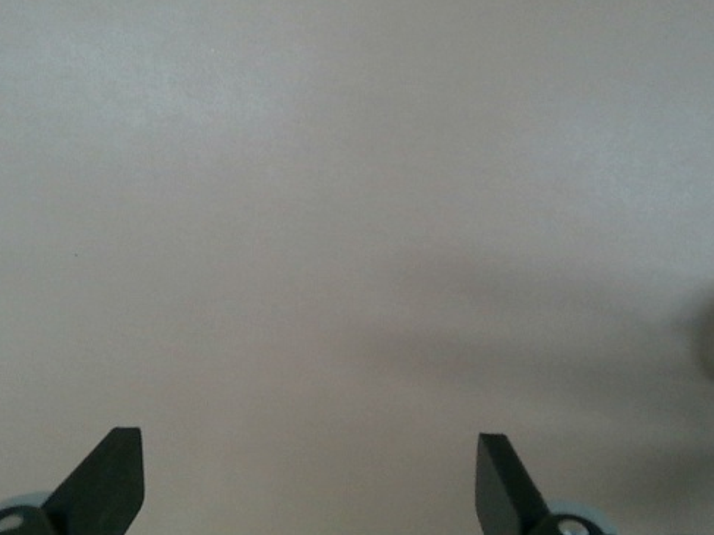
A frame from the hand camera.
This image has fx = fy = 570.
| real distance the spot at pixel (38, 8) to the spot at pixel (244, 131) | 23.6 centimetres. |
| measured depth of the spot at pixel (38, 8) | 55.1 centimetres. |
| the spot at pixel (156, 392) z distance from camera | 62.3 centimetres. |
